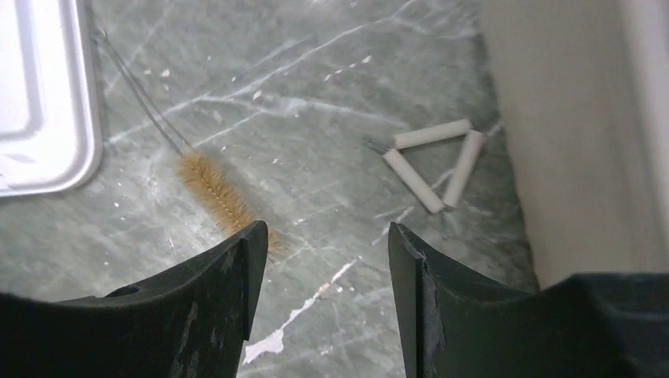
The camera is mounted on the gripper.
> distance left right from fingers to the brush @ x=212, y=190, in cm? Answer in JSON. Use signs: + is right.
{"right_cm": -8.4}
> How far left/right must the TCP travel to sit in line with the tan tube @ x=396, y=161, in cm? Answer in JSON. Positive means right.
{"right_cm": 4.5}
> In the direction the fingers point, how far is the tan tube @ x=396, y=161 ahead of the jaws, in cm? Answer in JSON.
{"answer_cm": 8.8}
